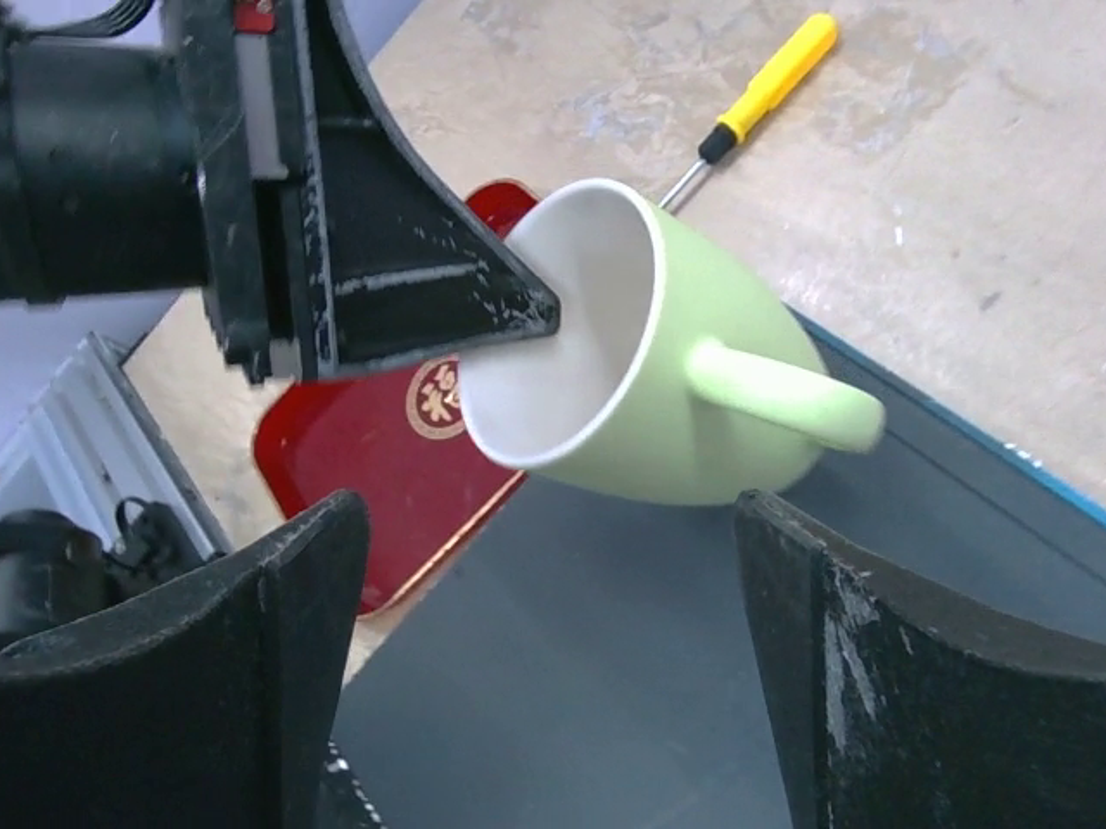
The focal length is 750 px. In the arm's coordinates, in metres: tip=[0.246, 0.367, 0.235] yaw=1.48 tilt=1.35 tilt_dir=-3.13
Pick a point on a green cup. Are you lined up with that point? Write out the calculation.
Green cup: pixel (674, 405)
Where the gripper would land if lowered straight down: (773, 646)
Error right in the picture: about 0.018 m, after correcting for the viewing angle (in raw pixels, the point is left of the landing spot)
Error up in the picture: about 0.032 m
Picture right, in the arm's axes = (cos(yaw), sin(yaw)) = (cos(1.48), sin(1.48)) = (0.091, 0.996)
Picture up, in the arm's axes = (-sin(yaw), cos(yaw)) = (-0.996, 0.091)
Move = error right * picture right + error up * picture up = 0.018 * (0.091, 0.996) + 0.032 * (-0.996, 0.091) = (-0.030, 0.021) m
Target = tip + move = (0.246, 0.367) + (-0.030, 0.021) = (0.216, 0.388) m
Distance to move = sqrt((-0.030)^2 + 0.021^2) = 0.037 m
Lined up (within 0.02 m)? 0.037 >= 0.02, so no
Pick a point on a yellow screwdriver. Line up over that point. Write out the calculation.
Yellow screwdriver: pixel (795, 59)
Where the gripper would land if lowered straight down: (773, 646)
Error right in the picture: about 0.055 m
Error up in the picture: about 0.295 m
Picture right, in the arm's axes = (cos(yaw), sin(yaw)) = (cos(1.48), sin(1.48)) = (0.091, 0.996)
Picture up, in the arm's axes = (-sin(yaw), cos(yaw)) = (-0.996, 0.091)
Move = error right * picture right + error up * picture up = 0.055 * (0.091, 0.996) + 0.295 * (-0.996, 0.091) = (-0.289, 0.082) m
Target = tip + move = (0.246, 0.367) + (-0.289, 0.082) = (-0.043, 0.449) m
Distance to move = sqrt((-0.289)^2 + 0.082^2) = 0.300 m
Lined up before moving (within 0.02 m)? 0.300 >= 0.02, so no
